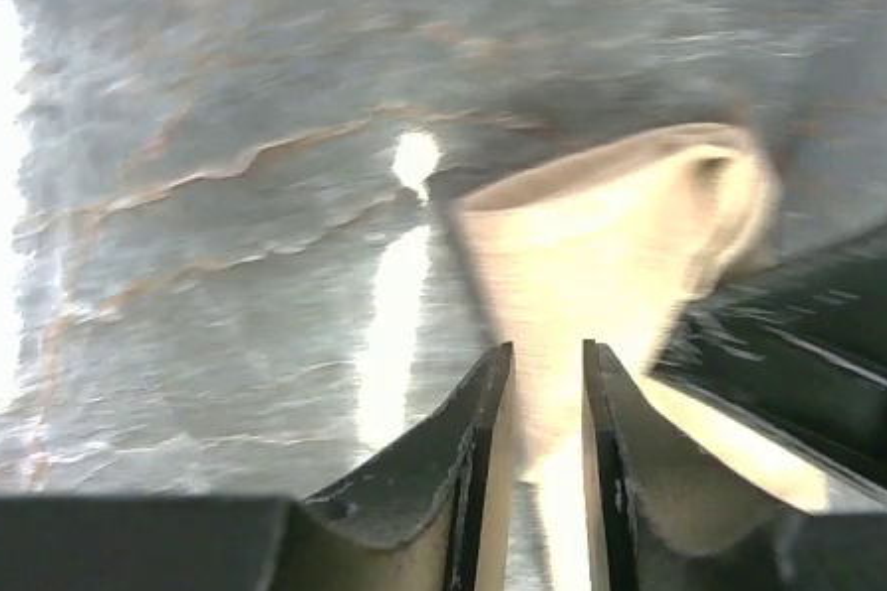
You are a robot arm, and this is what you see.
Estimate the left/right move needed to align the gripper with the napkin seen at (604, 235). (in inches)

Right by 0.5 in.

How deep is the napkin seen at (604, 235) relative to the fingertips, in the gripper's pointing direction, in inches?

About 1.7 in.

